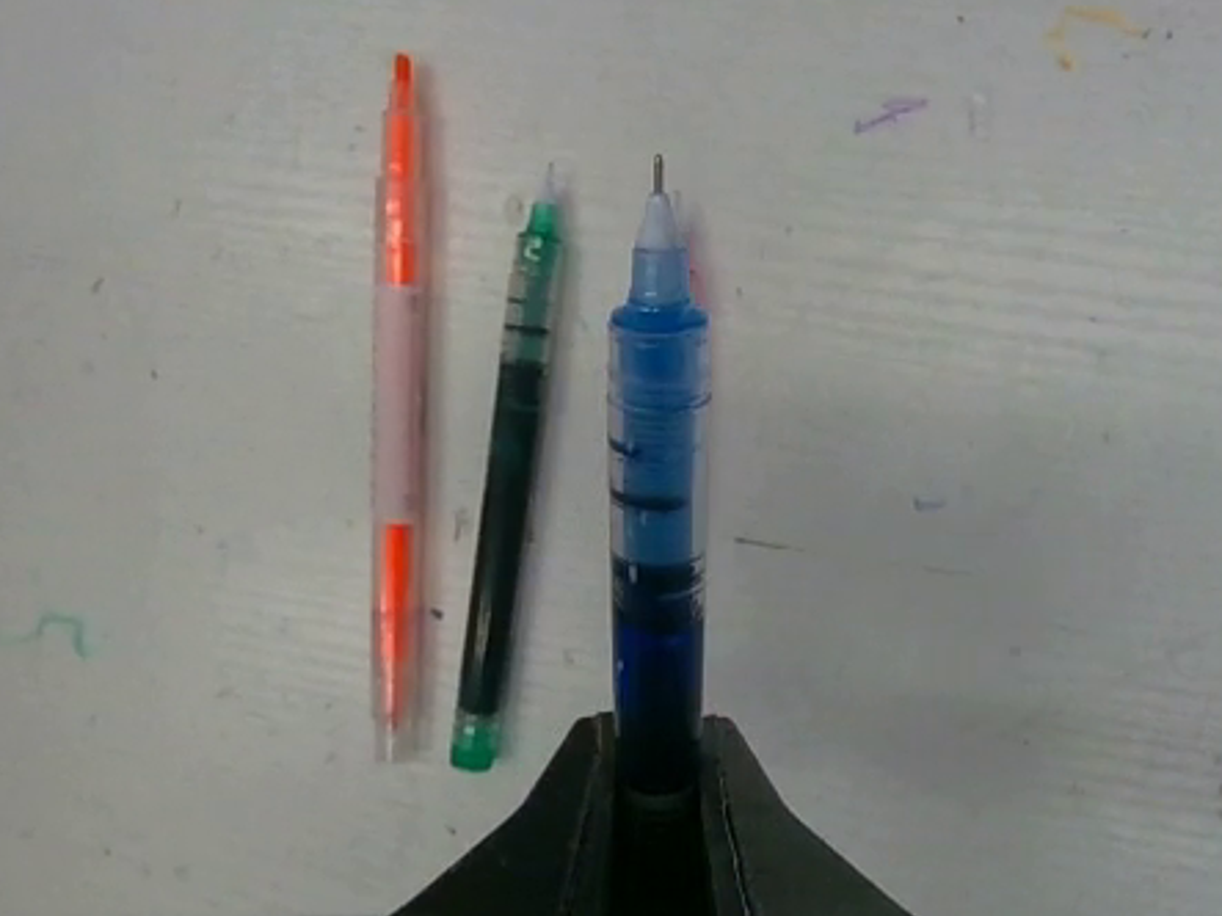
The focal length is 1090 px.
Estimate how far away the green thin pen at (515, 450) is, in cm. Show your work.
Actual span ≈ 11.7 cm
Edges: (474, 772), (548, 194)
Span in the image = √((548 - 474)² + (772 - 194)²) = 583 px
Depth = focal length × actual span / span in the image = 1090 × 11.7 / 583 = 21.9 cm
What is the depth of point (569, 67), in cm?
21.0
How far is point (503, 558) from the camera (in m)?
0.219
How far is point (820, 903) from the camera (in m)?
0.084
